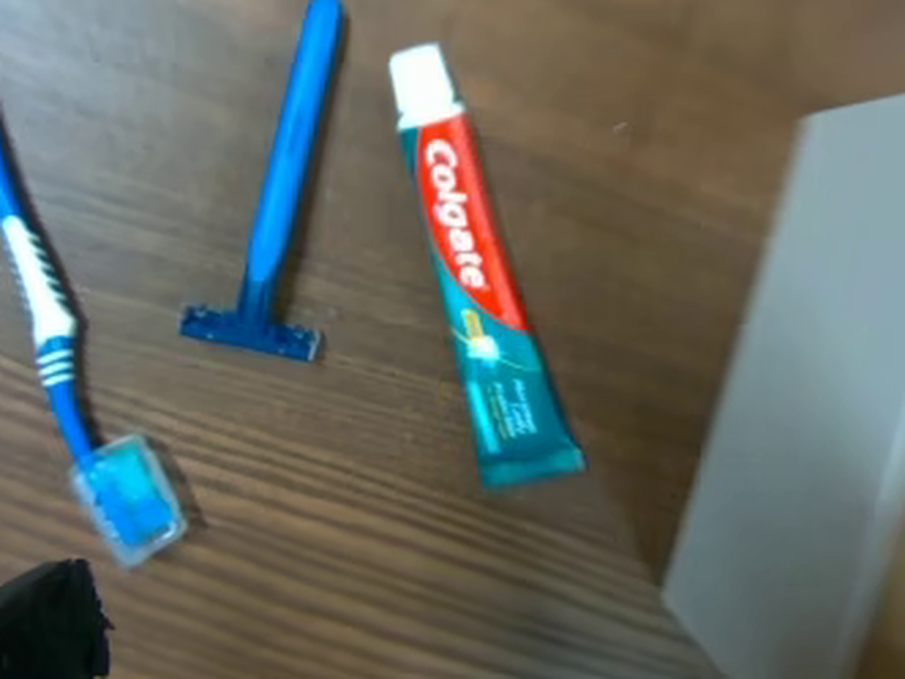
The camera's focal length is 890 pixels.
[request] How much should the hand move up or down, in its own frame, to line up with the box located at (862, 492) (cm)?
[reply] down by 7.4
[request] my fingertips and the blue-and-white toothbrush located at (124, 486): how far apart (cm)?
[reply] 21.3
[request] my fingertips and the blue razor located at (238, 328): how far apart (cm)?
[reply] 19.9
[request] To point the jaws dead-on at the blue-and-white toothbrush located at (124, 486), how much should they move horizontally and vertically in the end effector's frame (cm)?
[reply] left by 12.2, down by 9.9
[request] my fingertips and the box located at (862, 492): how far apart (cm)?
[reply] 16.0
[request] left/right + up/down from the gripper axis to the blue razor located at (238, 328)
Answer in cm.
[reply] left by 8.8, down by 5.7
